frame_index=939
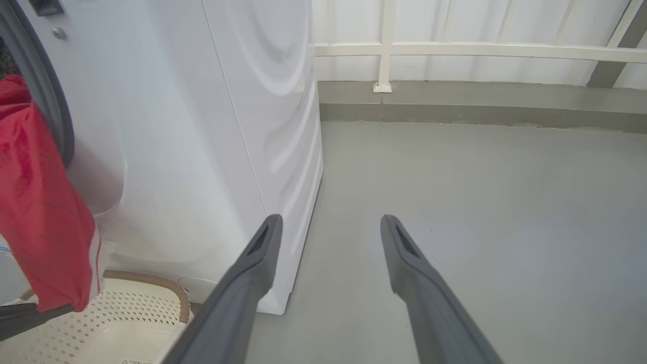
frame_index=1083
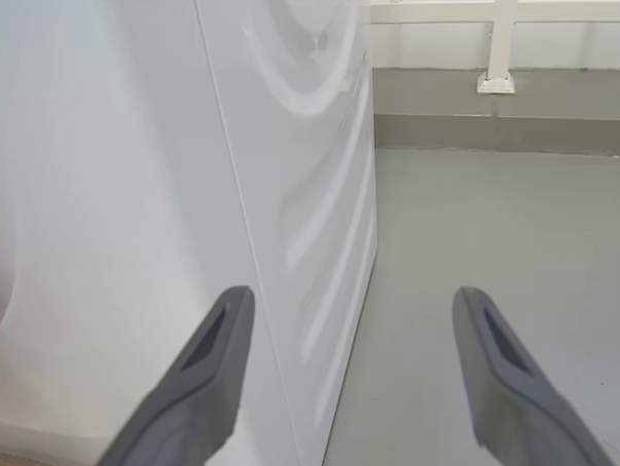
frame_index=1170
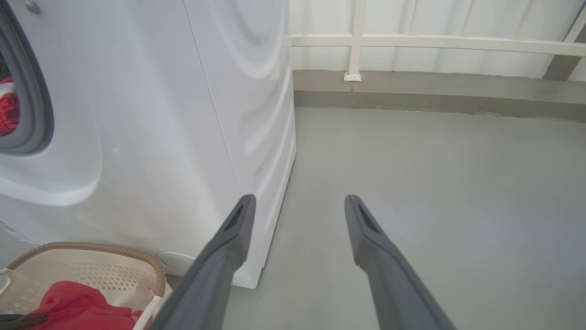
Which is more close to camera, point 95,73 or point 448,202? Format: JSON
{"result": "point 95,73"}
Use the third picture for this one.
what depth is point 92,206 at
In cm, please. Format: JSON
{"result_cm": 27.4}
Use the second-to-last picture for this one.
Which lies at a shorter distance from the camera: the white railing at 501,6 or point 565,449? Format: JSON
{"result": "point 565,449"}
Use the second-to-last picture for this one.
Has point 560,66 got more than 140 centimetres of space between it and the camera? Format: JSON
{"result": false}
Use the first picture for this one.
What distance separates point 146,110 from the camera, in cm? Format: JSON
{"result_cm": 17.2}
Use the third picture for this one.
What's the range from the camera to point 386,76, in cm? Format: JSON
{"result_cm": 95.3}
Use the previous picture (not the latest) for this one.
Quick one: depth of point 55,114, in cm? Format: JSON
{"result_cm": 18.0}
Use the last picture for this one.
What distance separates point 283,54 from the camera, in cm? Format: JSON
{"result_cm": 43.6}
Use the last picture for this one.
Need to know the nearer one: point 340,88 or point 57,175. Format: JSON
{"result": "point 57,175"}
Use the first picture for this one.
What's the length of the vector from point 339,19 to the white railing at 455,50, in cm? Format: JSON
{"result_cm": 42.0}
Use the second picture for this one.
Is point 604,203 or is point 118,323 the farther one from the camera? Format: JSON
{"result": "point 604,203"}
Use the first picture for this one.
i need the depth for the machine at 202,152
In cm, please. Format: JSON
{"result_cm": 18.9}
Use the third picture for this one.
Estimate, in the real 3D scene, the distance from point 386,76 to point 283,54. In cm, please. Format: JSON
{"result_cm": 68.6}
